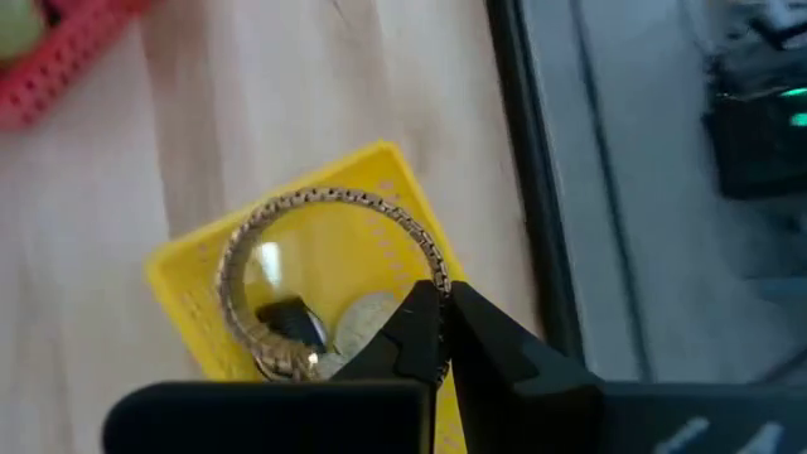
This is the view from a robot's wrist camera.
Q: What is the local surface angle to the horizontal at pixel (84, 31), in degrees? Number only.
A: 85
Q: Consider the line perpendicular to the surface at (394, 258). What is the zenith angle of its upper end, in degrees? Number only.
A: 65
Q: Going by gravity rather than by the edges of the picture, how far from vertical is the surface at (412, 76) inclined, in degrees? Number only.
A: 90
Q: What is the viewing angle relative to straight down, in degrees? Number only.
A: 30
